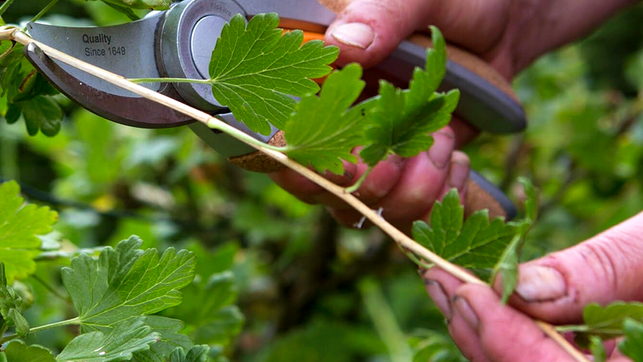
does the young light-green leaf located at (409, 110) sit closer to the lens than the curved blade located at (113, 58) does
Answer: Yep.
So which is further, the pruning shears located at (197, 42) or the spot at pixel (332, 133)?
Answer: The pruning shears located at (197, 42).
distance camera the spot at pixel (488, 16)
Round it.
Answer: Approx. 27 in.
